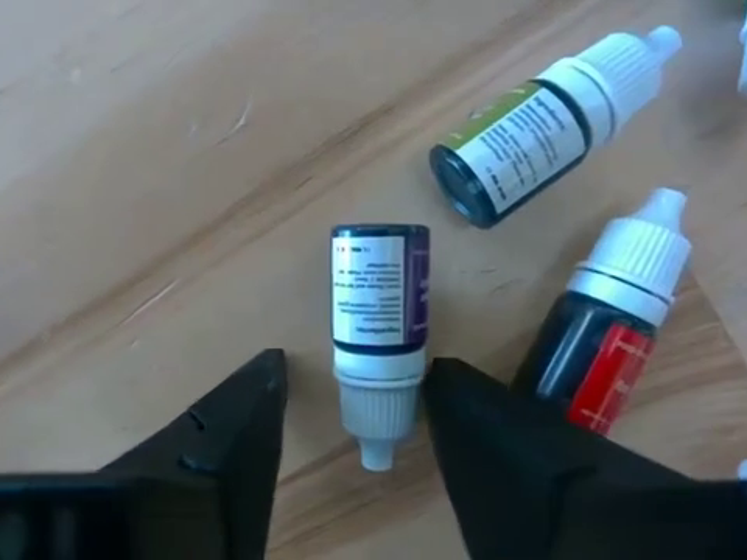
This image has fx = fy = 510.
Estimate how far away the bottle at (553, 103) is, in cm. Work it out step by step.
Real size: about 1.7 cm
Endpoints: (535, 77), (588, 151)
Size in pixels = sqrt((588 - 535)^2 + (151 - 77)^2) = 91 px
Distance from the camera = focal length * real size / size in pixels = 510 * 1.7 / 91 = 9.5 cm
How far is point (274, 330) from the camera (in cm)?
11.3
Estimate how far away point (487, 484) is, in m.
0.08
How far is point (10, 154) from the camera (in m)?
0.11
